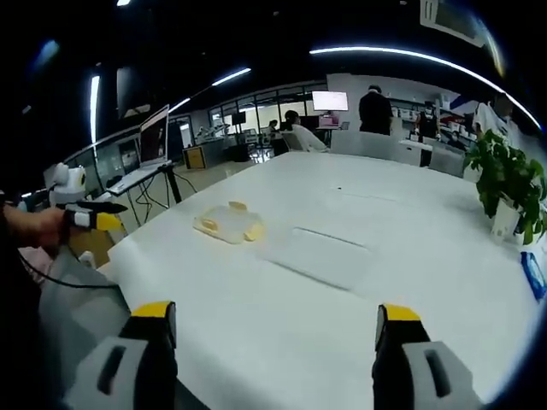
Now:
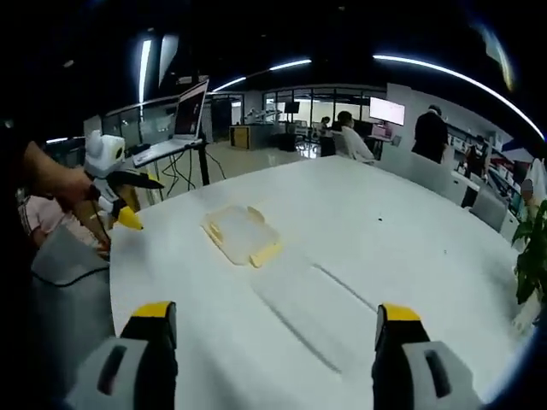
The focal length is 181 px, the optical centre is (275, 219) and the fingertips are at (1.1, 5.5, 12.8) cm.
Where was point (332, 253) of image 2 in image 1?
[309, 218]
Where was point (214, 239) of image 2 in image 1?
[209, 232]
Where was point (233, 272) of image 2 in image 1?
[233, 249]
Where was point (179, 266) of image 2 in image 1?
[185, 259]
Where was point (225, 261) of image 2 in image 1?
[223, 245]
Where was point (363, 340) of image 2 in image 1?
[361, 266]
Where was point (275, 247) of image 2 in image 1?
[262, 225]
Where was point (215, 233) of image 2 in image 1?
[209, 226]
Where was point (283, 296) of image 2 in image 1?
[282, 254]
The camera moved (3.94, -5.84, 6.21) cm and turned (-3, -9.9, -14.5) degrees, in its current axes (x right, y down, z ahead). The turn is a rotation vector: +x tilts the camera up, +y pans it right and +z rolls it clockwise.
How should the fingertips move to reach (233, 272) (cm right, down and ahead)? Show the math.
Match in image 1: (233, 249)
Lens distortion: small
Corrected for the turn = (233, 249) rotated by (3, 9.9, 14.5) degrees = (260, 232)
Parallax in y = 232 − 272 = -40 px
Pixels from centre = 232 − 219 = 13 px
Depth = (focal length × move down − pixels from centre × move ahead) / parallax = (181 × (-5.84) − 13 × 6.21) / (-40) = (-1057.04 − 80.73) / (-40) = -1137.77 / (-40) = 28.4 cm
Right of the camera ≈ -6.9 cm
Down from the camera ≈ 8.7 cm
Offset = (right, down, depth) − fingertips = (-6.9, 8.7, 28.4) − (1.1, 5.5, 12.8) = (-8.0, 3.2, 15.6) cm
Is that point where the fingertips would close? no
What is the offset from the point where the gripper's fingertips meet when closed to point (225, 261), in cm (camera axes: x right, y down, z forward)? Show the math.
Match in image 1: (223, 245)
Lens distortion: small
Corrected for the turn = (223, 245) rotated by (3, 9.9, 14.5) degrees = (252, 225)
Parallax in y = 225 − 261 = -36 px
Pixels from centre = 225 − 219 = 6 px
Depth = (focal length × move down − pixels from centre × move ahead) / parallax = (181 × (-5.84) − 6 × 6.21) / (-36) = (-1057.04 − 37.26) / (-36) = -1094.3 / (-36) = 30.4 cm
Right of the camera ≈ -8.8 cm
Down from the camera ≈ 7.5 cm
Offset = (right, down, depth) − fingertips = (-8.8, 7.5, 30.4) − (1.1, 5.5, 12.8) = (-9.9, 2.0, 17.6) cm
Is that point where the fingertips would close? no
